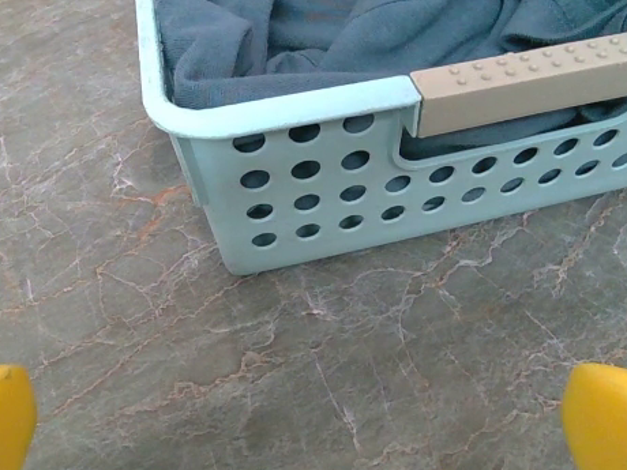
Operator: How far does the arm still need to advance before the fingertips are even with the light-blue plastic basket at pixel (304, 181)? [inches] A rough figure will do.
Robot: ~3 inches.
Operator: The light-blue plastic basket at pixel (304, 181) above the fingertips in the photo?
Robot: Yes.
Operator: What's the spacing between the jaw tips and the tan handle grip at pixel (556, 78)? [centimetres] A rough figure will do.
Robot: ~10 centimetres.
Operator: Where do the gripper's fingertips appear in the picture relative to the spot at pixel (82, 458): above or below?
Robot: Above.
